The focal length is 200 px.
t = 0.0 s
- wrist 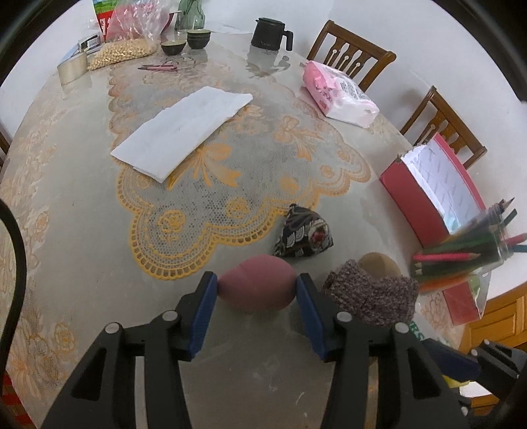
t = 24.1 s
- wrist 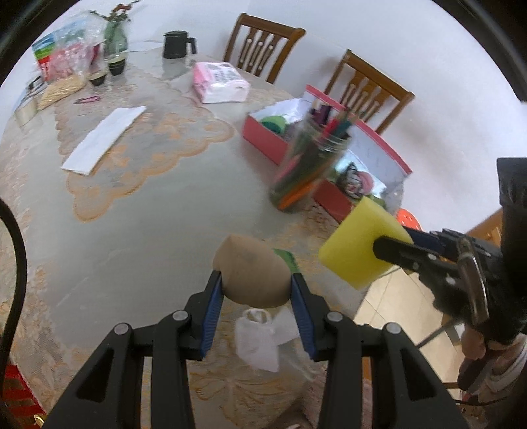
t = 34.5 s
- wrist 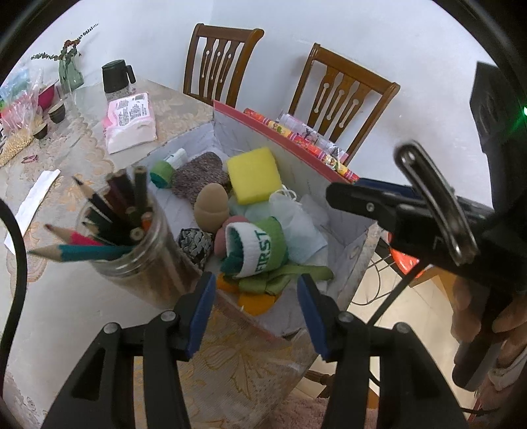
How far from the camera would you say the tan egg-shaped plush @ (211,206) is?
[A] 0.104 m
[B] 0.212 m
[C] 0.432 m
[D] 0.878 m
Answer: B
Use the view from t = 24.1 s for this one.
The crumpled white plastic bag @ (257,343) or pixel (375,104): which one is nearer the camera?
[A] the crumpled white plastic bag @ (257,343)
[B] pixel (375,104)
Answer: A
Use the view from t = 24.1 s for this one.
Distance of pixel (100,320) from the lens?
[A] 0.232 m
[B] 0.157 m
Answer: B
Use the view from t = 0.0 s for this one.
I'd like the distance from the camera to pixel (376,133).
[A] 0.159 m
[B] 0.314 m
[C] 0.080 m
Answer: B
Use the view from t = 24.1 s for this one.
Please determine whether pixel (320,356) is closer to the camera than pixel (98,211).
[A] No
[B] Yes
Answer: B
